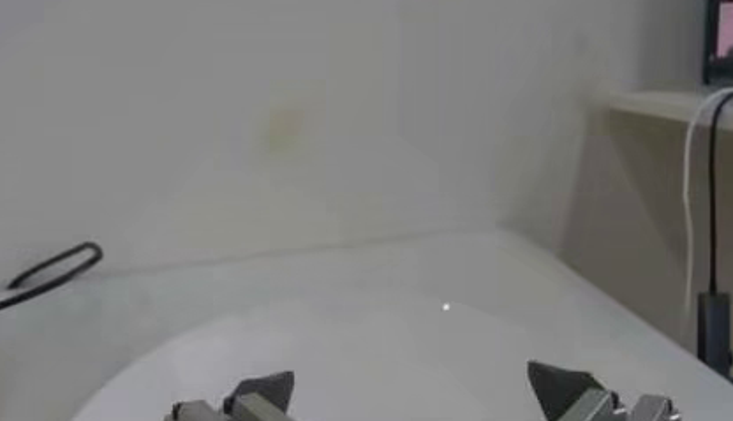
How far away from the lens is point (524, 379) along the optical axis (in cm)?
38.8

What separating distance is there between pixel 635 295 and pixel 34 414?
2.425 ft

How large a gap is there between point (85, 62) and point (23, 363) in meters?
0.310

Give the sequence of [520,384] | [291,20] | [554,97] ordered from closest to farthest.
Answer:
[520,384], [291,20], [554,97]

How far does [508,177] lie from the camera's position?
73.0cm

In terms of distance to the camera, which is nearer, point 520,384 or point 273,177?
point 520,384

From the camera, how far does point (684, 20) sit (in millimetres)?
724

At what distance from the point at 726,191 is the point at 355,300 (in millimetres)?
585

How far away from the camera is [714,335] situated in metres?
0.499

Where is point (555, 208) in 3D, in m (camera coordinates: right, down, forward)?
(0.248, -0.002, 0.754)

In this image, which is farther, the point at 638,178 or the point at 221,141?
the point at 638,178

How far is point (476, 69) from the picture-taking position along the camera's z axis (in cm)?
68.9

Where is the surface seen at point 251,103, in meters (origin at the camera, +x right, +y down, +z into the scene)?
(-0.127, -0.118, 0.653)

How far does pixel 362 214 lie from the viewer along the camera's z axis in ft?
2.318

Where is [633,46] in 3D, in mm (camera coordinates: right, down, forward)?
(332, -203, 719)

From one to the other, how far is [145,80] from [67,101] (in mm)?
82

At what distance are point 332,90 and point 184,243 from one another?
245 mm

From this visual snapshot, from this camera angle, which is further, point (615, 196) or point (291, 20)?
point (615, 196)

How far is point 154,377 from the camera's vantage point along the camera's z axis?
401mm

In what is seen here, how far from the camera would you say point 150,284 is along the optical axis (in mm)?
633

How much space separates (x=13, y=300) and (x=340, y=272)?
0.997ft

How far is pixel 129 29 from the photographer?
2.016 ft

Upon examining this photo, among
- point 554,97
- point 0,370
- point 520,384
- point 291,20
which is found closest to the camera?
point 520,384
